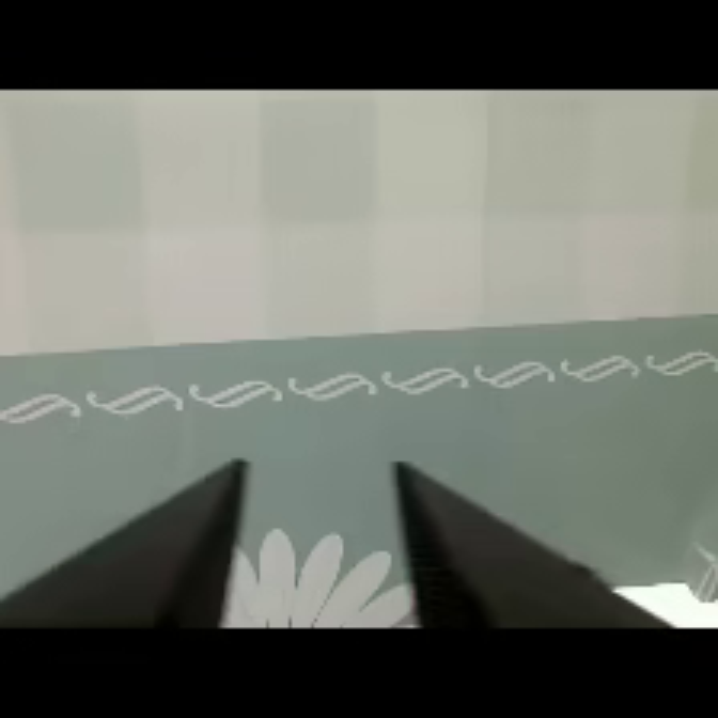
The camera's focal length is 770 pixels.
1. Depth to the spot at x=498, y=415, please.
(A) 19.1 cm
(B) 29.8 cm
(B)
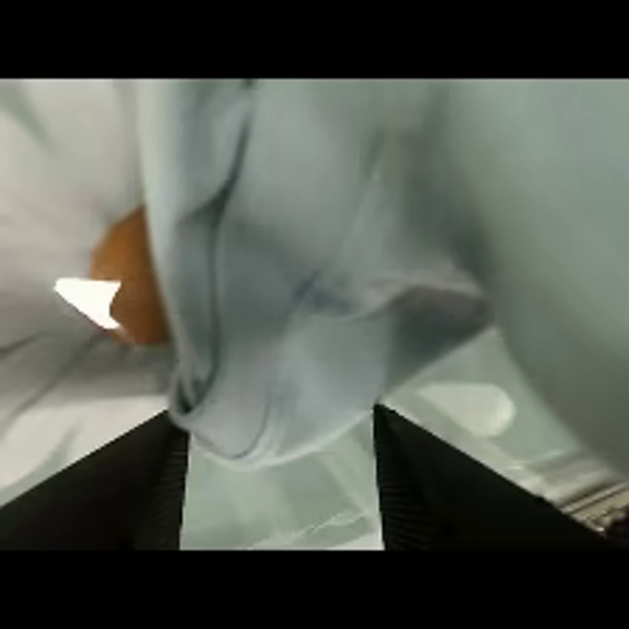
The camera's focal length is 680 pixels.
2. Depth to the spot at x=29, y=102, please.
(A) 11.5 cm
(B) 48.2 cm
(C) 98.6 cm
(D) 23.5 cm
(A)
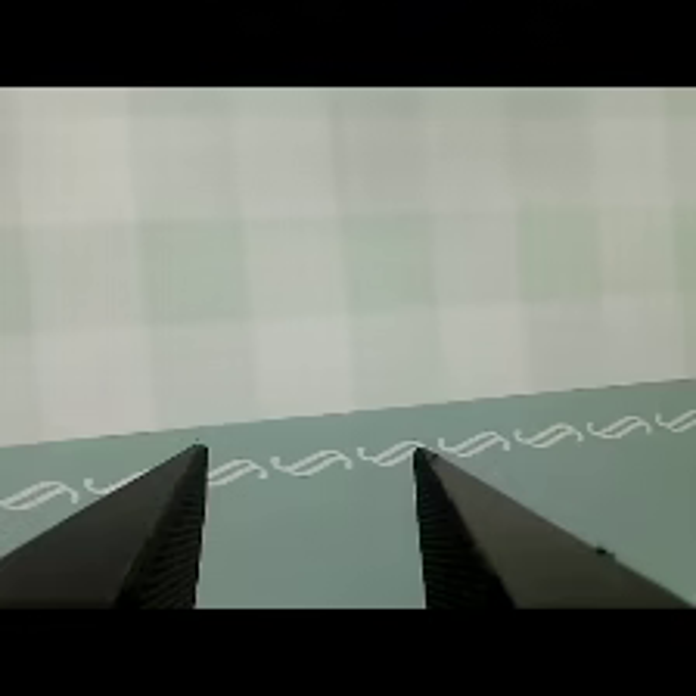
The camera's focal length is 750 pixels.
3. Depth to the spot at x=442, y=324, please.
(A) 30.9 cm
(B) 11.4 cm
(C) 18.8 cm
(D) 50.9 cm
(A)
